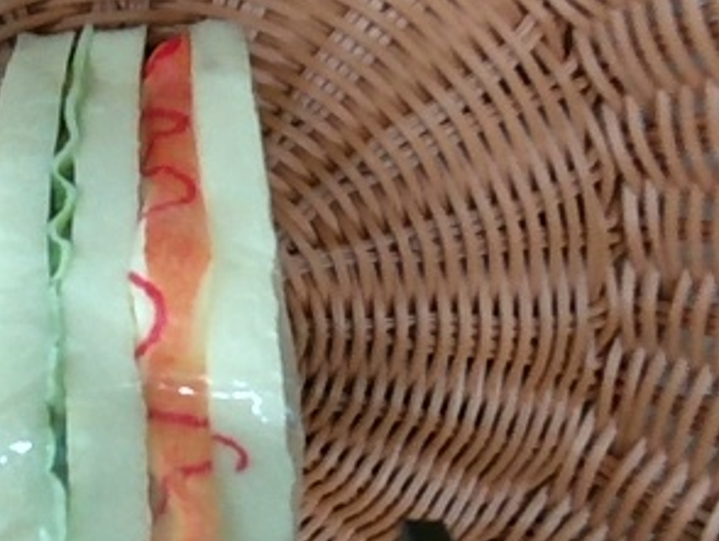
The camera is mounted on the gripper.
(1) Figure out whether the spot at pixel x=216, y=444 or the spot at pixel x=184, y=45 is nearer the camera. Format: JSON
Solution: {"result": "spot at pixel x=216, y=444"}
(2) Based on this photo, what's the distance between the spot at pixel x=216, y=444 and the spot at pixel x=414, y=363, in millimeters? Format: JSON
Solution: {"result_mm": 93}
(3) So how far away from us is the spot at pixel x=575, y=155 in this picture, in millimeters? Format: JSON
Solution: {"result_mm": 221}
(4) How far into the scene is the spot at pixel x=622, y=59, counting from the camera, in millimeters? Format: JSON
Solution: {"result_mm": 204}
